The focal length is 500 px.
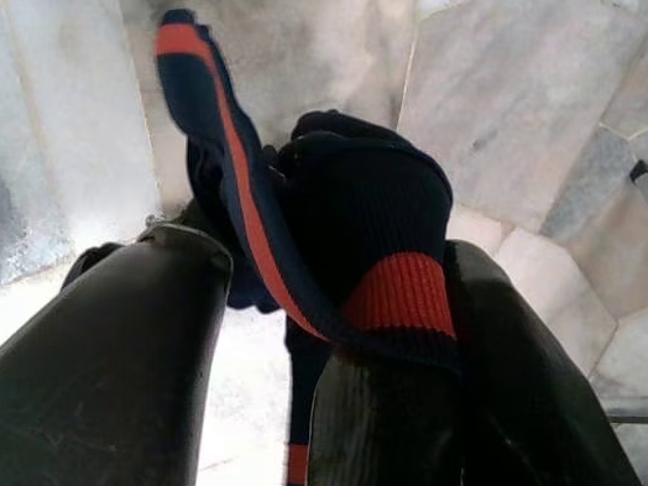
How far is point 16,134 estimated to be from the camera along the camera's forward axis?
567mm

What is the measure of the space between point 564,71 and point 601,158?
0.133m

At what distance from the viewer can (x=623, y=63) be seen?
2.152 feet

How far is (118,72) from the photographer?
568 millimetres

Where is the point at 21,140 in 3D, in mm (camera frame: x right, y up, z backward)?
(-337, 115, -569)

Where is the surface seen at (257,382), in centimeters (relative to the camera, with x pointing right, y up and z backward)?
(-8.7, -18.4, -66.8)

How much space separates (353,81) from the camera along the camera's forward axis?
0.607 meters

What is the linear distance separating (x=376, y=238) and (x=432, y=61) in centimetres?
60.3

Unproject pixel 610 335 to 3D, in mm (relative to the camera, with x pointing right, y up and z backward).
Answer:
(431, -140, -741)

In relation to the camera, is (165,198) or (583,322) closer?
(165,198)

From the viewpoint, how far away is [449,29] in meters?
0.612

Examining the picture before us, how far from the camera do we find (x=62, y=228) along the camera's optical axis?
594 mm

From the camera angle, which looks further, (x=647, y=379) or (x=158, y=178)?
(x=647, y=379)

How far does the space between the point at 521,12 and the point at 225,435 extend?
0.672 m

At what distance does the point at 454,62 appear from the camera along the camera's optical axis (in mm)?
621

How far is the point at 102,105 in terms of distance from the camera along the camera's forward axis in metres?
0.573

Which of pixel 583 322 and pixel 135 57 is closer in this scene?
pixel 135 57

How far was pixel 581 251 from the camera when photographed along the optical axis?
2.306 ft

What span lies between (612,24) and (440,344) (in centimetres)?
75.4

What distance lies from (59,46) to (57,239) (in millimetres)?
216

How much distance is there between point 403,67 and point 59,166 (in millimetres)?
421
